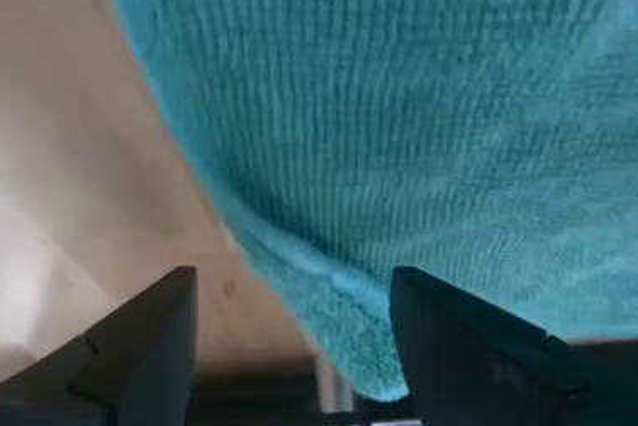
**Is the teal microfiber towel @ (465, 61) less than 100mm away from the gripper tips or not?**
yes

